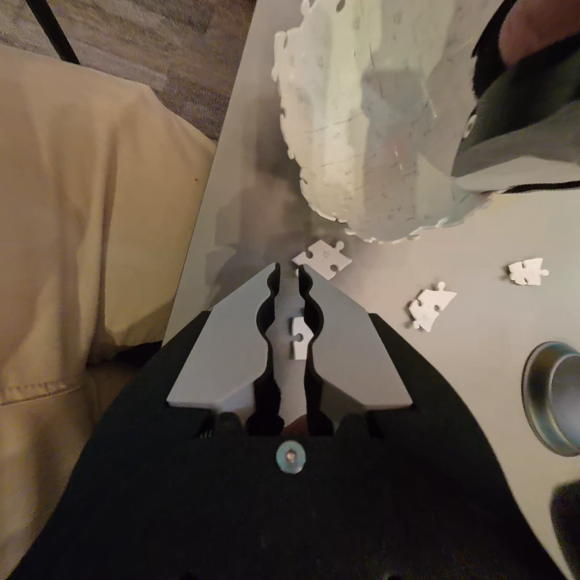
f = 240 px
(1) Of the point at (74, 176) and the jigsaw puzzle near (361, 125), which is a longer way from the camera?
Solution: the jigsaw puzzle near (361, 125)
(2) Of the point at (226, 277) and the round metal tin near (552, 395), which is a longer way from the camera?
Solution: the round metal tin near (552, 395)
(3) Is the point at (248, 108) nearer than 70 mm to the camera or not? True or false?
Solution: false
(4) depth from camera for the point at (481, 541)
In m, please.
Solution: 0.040 m
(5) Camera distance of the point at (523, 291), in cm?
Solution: 21.5 cm
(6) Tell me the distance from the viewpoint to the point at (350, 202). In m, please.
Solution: 0.173 m
